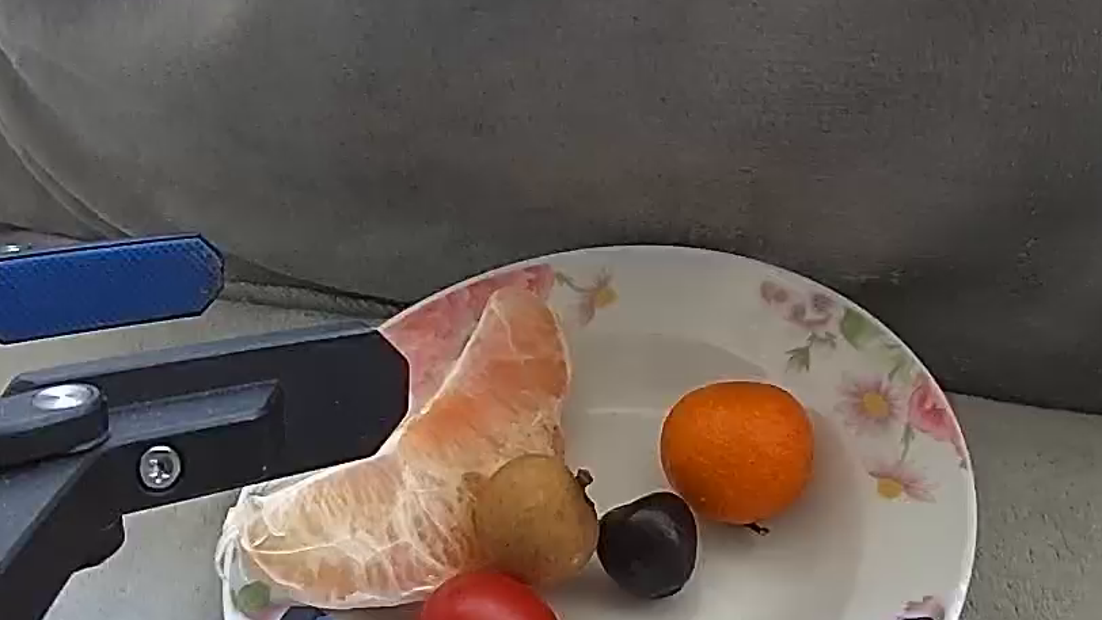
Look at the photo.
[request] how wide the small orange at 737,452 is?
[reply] About 3.7 centimeters.
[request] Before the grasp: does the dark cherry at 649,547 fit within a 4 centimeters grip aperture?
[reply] Yes.
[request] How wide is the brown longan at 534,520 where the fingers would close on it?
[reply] About 2.8 centimeters.
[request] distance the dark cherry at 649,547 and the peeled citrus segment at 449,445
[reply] About 5.4 centimeters.
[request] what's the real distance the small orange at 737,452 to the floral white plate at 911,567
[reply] About 4.7 centimeters.
